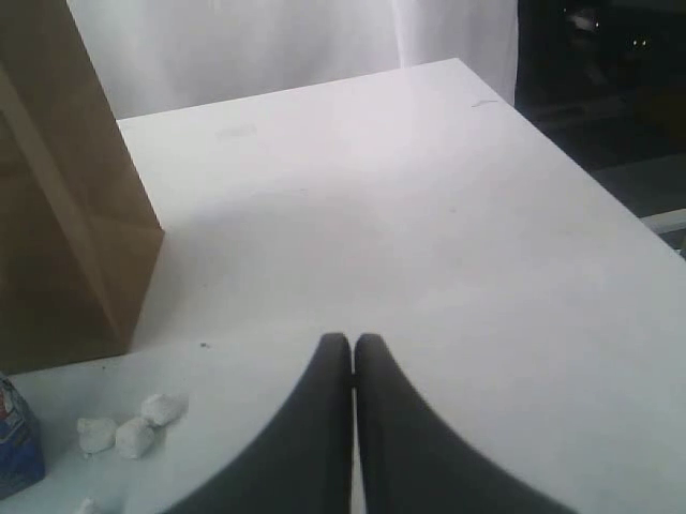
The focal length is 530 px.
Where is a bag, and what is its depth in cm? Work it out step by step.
Position in the image: (81, 235)
Endpoints: (81, 42), (81, 360)
Apparent size = 360 − 42 = 318 px
Real size ≈ 21.1 cm
Depth = focal length × real size / apparent size = 530 × 21.1 / 318 = 35.2 cm
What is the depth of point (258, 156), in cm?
56.2
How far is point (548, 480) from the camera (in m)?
0.255
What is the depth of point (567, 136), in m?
1.774
